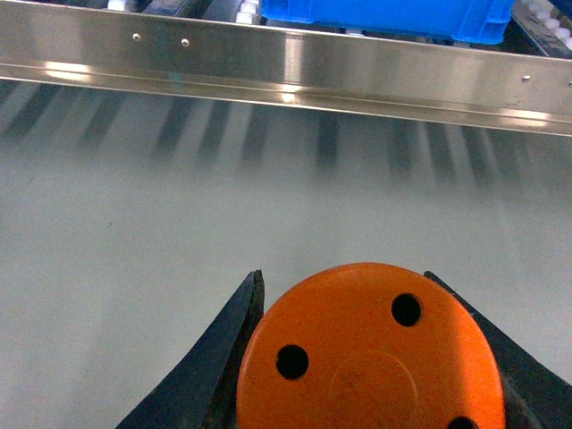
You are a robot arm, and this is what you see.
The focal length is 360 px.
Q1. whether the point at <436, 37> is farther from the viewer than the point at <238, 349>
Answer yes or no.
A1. yes

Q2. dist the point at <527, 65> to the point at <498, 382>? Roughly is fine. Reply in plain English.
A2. From the point at <527, 65> to the point at <498, 382> it is 51 centimetres.

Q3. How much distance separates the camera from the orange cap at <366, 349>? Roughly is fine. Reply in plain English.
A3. The distance from the camera to the orange cap at <366, 349> comes out to 6 centimetres.

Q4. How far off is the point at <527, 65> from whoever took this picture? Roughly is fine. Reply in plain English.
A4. From the viewpoint of this photo, the point at <527, 65> is 44 centimetres away.

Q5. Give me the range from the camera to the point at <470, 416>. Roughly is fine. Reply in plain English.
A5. From where the picture was taken, the point at <470, 416> is about 6 centimetres away.

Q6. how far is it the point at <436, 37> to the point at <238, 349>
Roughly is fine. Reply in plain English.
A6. The Euclidean distance from the point at <436, 37> to the point at <238, 349> measures 53 centimetres.

